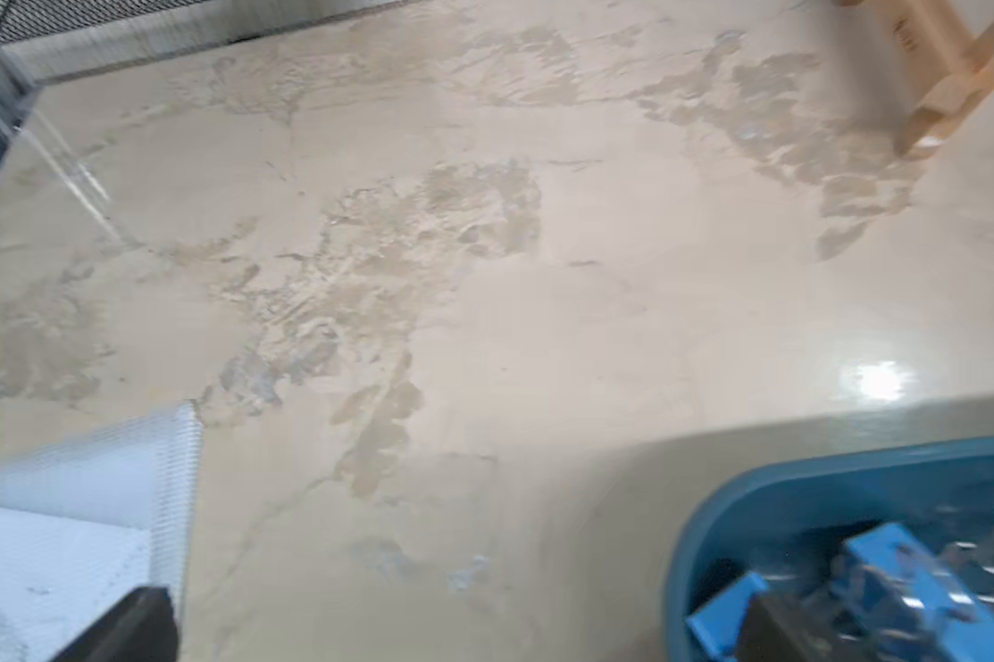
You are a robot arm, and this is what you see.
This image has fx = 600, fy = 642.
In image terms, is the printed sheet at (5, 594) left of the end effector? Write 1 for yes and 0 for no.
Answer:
1
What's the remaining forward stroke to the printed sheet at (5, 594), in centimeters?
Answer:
~11.5 cm
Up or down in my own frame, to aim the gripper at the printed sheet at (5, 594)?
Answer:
down
